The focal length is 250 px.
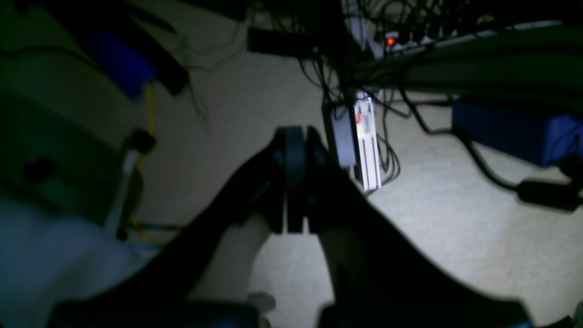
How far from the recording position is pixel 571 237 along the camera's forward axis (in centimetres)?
96.9

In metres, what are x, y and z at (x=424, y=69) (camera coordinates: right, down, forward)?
(0.170, -0.128, 0.326)

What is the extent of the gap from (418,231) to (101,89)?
49.43 inches

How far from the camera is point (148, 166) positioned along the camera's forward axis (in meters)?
0.886

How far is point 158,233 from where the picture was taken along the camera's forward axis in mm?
959

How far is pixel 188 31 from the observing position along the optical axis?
0.766m

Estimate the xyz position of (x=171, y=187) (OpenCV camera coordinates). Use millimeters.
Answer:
(-457, 77, 908)

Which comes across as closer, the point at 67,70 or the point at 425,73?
the point at 425,73

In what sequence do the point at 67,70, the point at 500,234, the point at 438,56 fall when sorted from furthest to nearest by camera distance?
the point at 500,234 > the point at 67,70 > the point at 438,56

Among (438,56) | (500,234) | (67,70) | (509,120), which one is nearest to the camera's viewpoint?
(509,120)

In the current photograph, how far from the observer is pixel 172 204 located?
0.929m

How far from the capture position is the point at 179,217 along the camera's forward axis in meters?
0.943

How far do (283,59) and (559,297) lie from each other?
1.515 meters

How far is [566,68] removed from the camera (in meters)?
0.182

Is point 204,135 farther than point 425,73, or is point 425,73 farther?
point 204,135

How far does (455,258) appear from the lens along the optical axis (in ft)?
3.289

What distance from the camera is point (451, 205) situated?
940 millimetres

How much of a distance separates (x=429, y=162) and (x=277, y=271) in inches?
28.38

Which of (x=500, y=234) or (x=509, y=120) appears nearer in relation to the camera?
(x=509, y=120)

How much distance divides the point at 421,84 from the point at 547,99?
15.7 centimetres

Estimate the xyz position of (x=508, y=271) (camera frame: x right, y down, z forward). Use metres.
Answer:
(0.883, 0.436, 1.014)

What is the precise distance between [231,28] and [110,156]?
1.984 ft

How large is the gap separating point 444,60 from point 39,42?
114.9cm
